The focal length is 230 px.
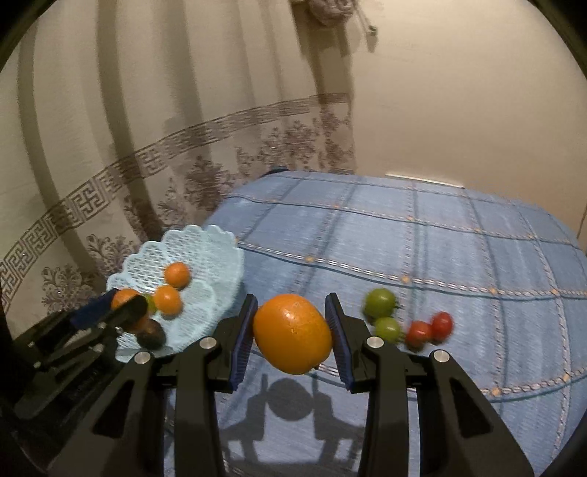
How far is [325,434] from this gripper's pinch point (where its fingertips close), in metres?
0.127

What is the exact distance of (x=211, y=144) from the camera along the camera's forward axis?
0.425 m

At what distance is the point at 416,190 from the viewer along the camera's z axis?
409 millimetres

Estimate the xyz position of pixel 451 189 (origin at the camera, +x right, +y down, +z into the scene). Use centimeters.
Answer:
(35.1, -11.7, 39.5)

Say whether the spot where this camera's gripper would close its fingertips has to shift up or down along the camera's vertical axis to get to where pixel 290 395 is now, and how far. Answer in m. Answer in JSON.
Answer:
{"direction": "down", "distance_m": 0.100}

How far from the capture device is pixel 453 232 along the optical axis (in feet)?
0.952

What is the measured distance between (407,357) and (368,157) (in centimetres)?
112.1

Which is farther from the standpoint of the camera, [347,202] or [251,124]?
[251,124]

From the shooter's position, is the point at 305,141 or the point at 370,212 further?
the point at 305,141

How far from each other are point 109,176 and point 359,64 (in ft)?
3.459

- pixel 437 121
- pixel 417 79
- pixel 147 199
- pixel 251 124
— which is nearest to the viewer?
pixel 147 199

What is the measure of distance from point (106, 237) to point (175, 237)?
0.377ft

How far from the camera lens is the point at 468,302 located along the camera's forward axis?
19.8cm

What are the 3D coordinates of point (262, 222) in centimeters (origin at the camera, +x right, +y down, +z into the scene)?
(-4.9, -3.5, 38.3)

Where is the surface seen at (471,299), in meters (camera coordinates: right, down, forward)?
(0.213, 0.068, 0.200)

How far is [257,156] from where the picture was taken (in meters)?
0.613

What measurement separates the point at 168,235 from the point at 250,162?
373mm

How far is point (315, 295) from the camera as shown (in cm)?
25.5

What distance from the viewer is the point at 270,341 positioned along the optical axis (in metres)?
0.092

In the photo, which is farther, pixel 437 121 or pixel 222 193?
pixel 437 121

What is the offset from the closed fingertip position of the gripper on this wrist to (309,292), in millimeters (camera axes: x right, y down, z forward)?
(19, 21, 130)

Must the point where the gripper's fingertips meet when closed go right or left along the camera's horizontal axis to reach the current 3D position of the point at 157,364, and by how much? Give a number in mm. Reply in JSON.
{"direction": "left", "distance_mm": 49}

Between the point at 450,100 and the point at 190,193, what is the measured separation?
1.064 metres

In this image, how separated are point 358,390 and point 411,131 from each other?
109.5 cm

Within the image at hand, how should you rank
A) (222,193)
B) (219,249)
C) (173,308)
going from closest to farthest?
(173,308) → (219,249) → (222,193)

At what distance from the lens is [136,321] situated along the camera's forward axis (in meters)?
0.136

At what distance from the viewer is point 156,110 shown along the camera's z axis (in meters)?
0.276
